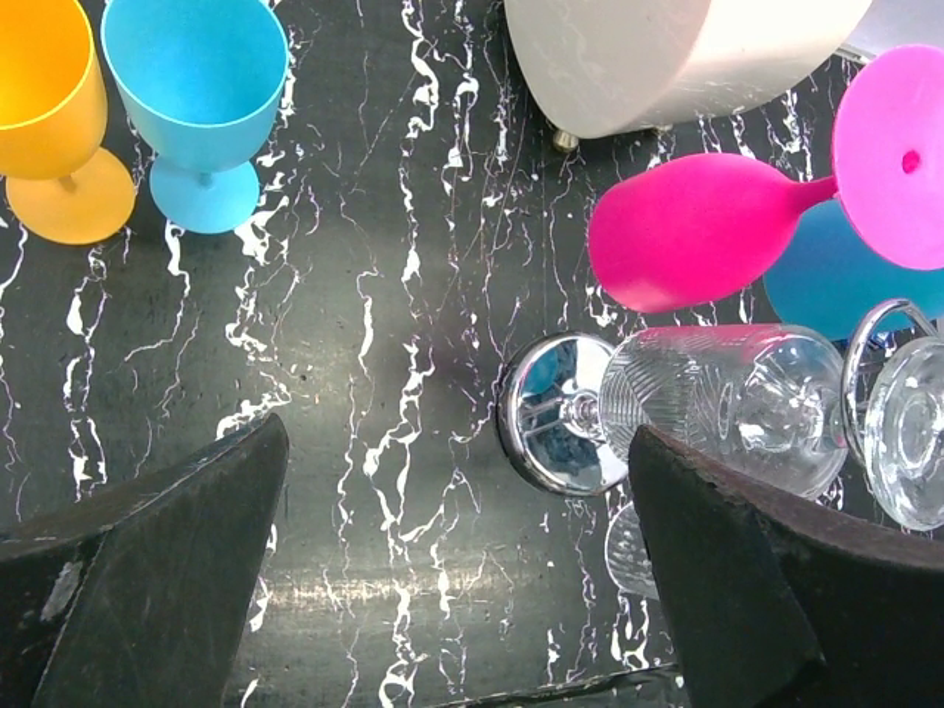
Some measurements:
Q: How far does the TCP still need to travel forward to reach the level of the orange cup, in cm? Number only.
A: 25
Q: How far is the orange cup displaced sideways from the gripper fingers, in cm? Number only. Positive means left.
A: 26
